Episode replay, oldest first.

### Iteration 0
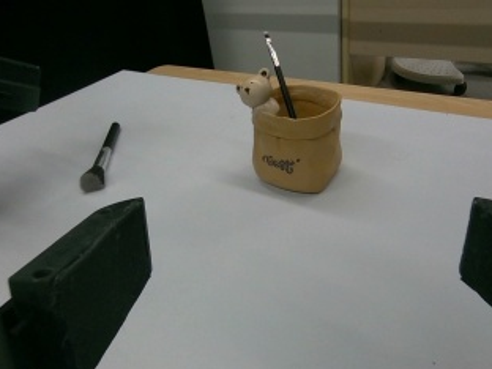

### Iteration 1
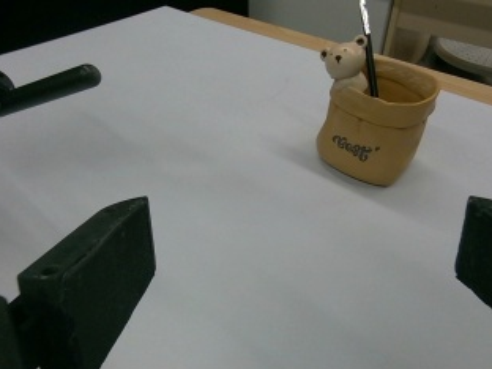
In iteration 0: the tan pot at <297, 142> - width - 7 cm
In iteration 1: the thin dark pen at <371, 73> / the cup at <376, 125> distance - 6 cm
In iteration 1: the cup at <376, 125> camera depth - 24 cm
